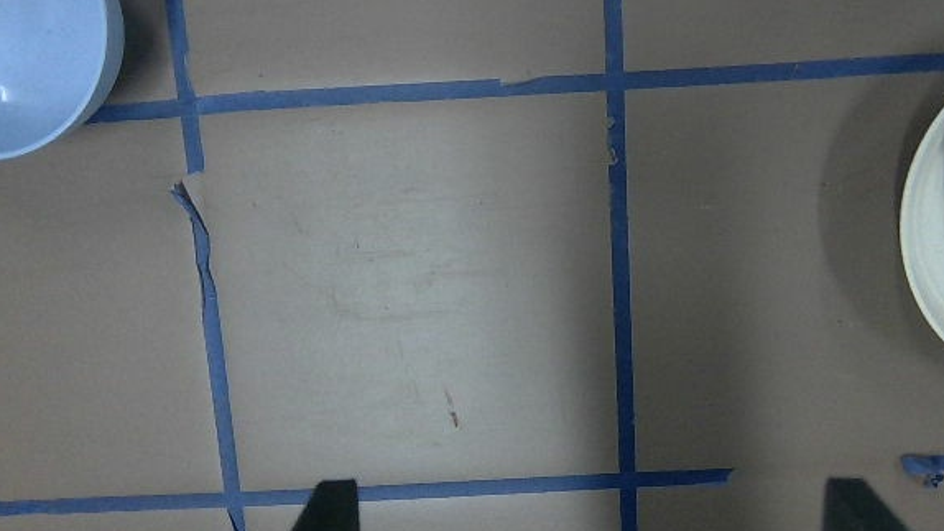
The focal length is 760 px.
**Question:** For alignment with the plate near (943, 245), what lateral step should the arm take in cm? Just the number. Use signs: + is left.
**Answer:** -22.2

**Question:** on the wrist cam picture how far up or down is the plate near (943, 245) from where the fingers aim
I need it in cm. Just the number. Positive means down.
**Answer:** -1.5

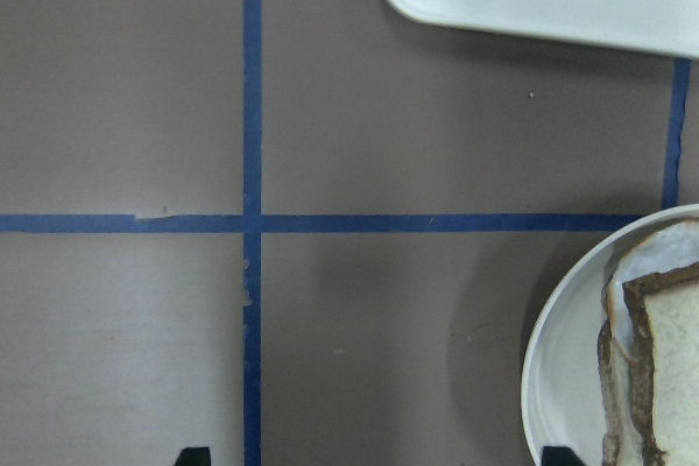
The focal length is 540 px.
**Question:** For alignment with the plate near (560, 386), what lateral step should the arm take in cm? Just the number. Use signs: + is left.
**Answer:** -12.3

